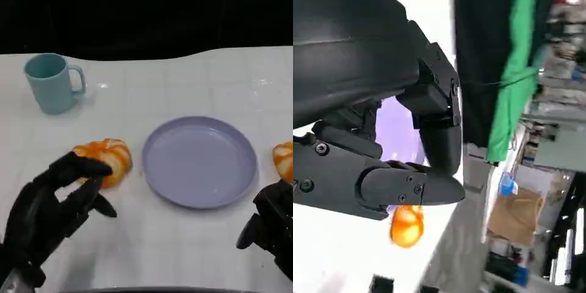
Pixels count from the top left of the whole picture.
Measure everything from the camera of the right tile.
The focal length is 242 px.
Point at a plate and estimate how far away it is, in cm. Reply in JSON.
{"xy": [398, 131], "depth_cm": 41.0}
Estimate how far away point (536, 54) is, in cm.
100.8
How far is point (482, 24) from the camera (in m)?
0.646
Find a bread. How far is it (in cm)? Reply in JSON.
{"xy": [406, 226], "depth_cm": 45.3}
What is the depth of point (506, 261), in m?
4.907
